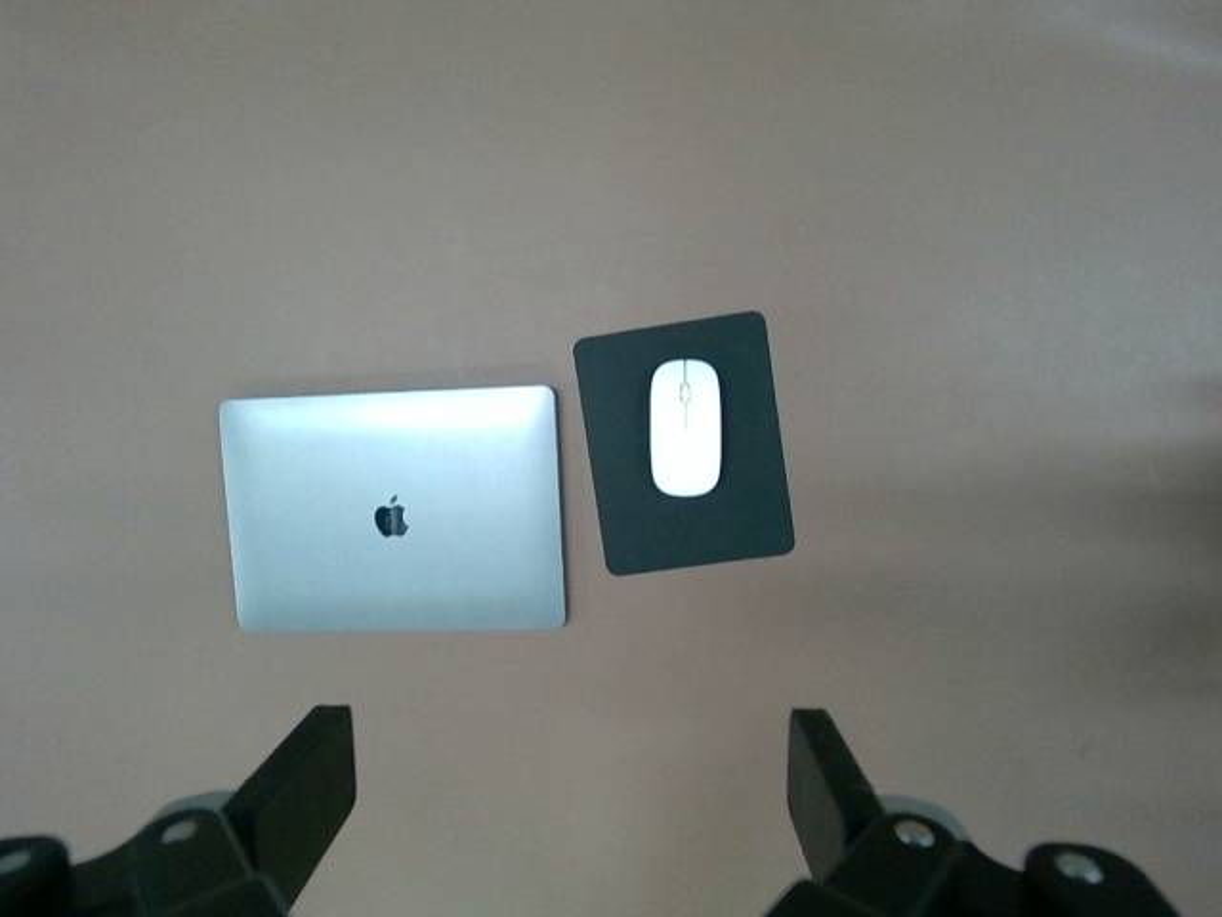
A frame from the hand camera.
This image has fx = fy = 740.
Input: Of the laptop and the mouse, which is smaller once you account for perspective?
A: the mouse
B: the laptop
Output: A
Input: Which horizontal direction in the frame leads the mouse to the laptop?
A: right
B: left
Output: B
